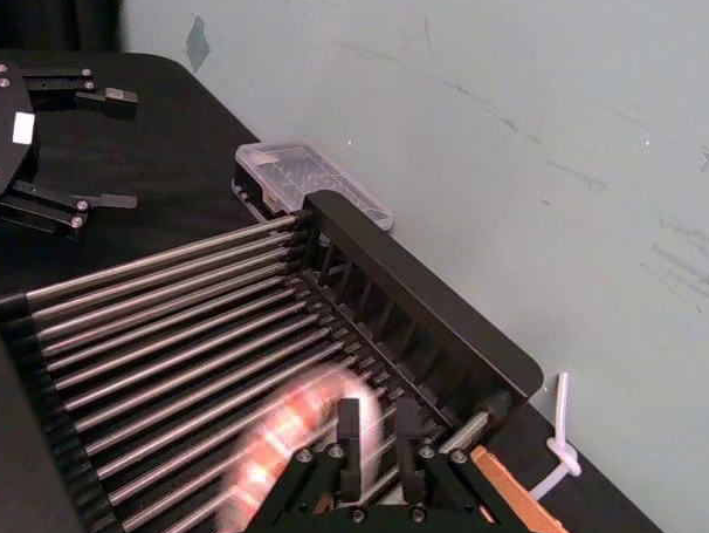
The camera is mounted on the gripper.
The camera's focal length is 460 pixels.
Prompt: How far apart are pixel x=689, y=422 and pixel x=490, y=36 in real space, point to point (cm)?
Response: Around 28.8 centimeters

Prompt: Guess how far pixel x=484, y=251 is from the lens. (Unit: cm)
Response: Around 37.2 centimeters

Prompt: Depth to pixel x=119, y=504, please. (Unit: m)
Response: Around 0.234 meters

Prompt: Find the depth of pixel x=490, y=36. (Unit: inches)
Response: Around 12.6 inches

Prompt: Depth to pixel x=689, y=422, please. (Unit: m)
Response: Around 0.286 meters

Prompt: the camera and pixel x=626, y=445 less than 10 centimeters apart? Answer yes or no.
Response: No

